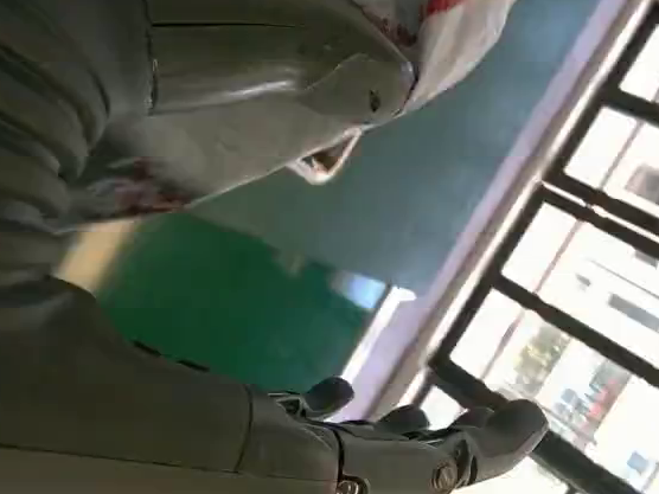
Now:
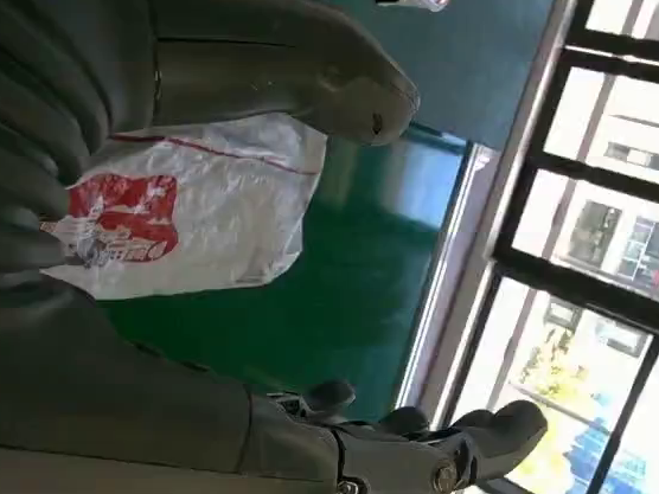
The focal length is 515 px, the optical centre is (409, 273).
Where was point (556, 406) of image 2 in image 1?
out of view
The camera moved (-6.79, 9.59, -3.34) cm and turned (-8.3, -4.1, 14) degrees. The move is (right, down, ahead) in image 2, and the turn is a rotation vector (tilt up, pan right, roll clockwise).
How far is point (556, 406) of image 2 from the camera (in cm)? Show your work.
Match in image 1: out of view, so can't triangulate
Depth ≈ 251.0 cm
